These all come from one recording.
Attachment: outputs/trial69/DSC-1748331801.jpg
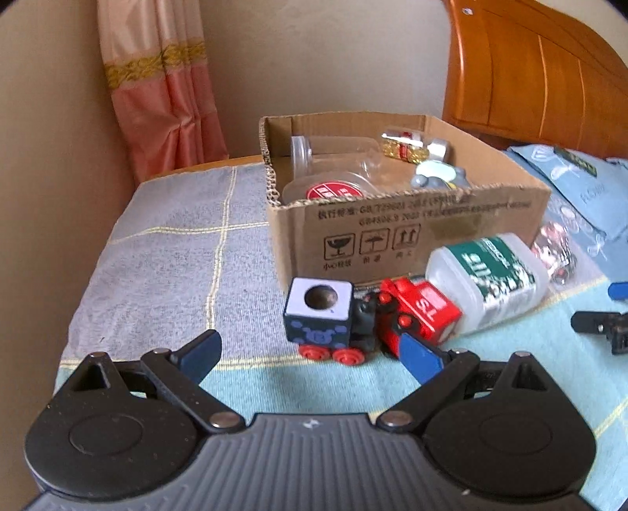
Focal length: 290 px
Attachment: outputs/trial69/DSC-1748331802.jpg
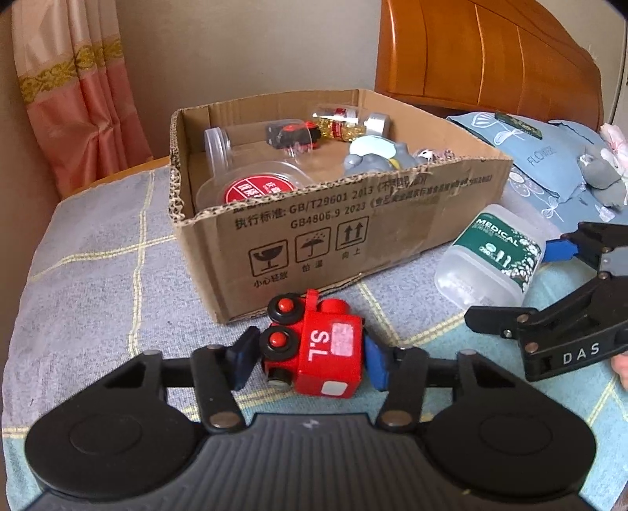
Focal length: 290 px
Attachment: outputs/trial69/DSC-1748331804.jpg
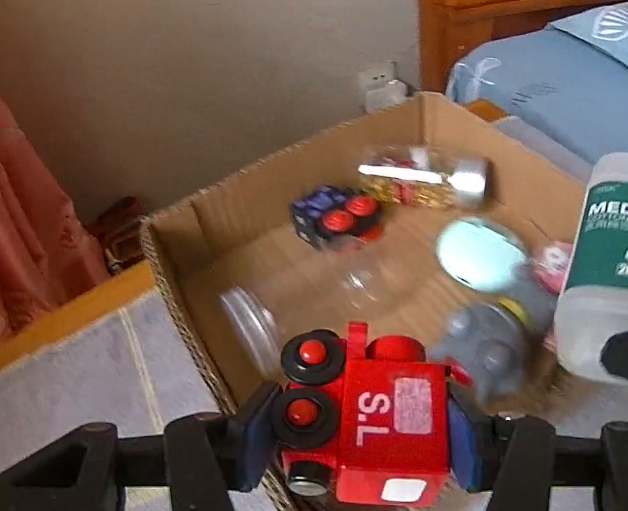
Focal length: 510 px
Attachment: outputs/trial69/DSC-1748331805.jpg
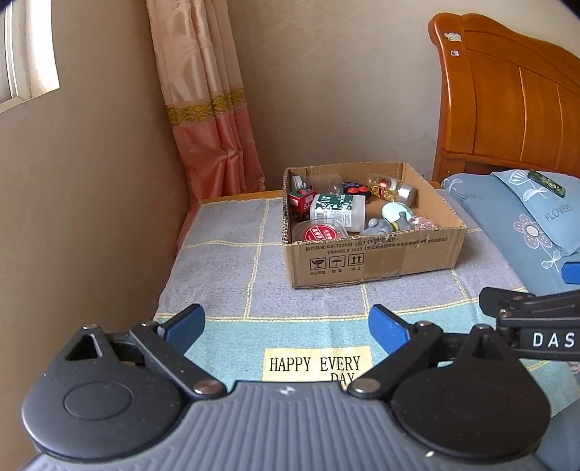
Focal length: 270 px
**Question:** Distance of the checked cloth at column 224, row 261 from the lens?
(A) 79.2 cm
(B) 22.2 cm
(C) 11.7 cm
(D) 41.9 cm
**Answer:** (D)

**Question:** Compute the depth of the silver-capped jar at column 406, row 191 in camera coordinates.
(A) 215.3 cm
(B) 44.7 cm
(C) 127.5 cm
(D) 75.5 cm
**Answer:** (B)

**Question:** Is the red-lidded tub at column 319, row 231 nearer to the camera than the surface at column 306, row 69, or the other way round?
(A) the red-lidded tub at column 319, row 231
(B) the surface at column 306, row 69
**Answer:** (A)

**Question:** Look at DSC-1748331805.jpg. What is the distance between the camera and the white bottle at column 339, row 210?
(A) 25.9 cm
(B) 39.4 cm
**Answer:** (B)

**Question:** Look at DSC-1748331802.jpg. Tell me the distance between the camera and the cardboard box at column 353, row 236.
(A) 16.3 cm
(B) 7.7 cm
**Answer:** (A)

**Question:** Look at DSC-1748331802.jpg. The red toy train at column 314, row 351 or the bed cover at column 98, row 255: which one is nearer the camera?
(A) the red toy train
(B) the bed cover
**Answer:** (A)

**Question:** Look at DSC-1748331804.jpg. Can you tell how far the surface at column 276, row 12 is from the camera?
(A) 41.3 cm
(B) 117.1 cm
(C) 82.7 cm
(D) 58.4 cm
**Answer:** (C)

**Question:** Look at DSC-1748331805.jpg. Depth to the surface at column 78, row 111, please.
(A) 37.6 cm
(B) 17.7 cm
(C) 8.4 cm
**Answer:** (A)

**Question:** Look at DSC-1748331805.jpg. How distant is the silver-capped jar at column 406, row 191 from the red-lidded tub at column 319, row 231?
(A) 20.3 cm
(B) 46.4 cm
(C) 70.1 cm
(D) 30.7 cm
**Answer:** (A)

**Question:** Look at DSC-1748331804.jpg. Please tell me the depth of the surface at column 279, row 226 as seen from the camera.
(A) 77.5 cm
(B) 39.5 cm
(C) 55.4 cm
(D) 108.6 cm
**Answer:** (B)

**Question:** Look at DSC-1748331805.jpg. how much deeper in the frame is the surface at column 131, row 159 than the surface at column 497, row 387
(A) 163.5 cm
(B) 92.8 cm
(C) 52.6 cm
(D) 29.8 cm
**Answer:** (C)

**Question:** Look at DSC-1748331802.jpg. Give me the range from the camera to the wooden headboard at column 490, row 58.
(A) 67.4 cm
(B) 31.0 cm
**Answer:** (A)

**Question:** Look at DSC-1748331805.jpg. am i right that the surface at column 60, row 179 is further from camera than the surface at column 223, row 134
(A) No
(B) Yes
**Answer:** (A)

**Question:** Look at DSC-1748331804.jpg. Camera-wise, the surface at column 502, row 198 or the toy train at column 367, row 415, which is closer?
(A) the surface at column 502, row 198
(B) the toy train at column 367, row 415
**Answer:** (B)

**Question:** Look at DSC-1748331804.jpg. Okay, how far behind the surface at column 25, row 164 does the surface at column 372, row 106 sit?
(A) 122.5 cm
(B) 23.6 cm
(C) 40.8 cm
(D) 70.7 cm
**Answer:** (C)

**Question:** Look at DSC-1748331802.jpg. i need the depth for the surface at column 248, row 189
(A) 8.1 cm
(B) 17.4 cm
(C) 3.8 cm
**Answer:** (B)

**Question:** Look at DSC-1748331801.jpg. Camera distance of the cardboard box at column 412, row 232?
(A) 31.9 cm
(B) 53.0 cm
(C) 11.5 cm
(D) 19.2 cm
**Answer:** (D)

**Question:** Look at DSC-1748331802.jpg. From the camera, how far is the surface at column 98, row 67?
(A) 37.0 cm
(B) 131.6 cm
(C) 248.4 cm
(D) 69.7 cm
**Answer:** (A)

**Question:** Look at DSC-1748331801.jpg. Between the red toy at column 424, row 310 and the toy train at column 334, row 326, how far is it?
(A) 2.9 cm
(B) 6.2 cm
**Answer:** (B)

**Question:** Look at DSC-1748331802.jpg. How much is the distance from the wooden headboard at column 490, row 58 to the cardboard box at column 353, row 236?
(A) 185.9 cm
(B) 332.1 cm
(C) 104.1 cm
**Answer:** (C)

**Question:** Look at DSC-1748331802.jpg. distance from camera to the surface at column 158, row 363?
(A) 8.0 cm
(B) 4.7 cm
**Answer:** (A)

